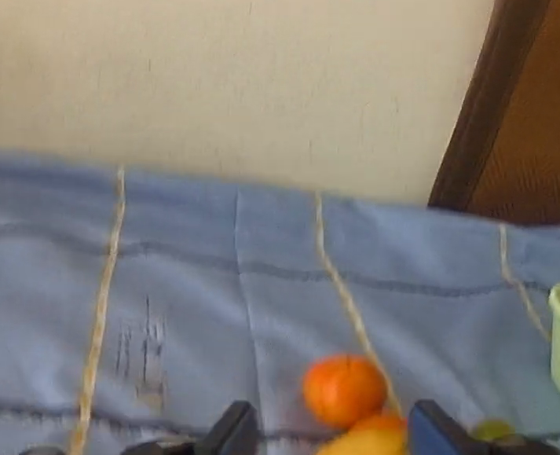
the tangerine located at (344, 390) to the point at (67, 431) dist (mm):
127
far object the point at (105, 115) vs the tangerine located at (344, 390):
point at (105, 115)
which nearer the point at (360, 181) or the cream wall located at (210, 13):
cream wall located at (210, 13)
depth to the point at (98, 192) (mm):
439
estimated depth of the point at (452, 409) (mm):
297
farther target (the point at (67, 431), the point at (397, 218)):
point at (397, 218)
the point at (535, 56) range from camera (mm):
433
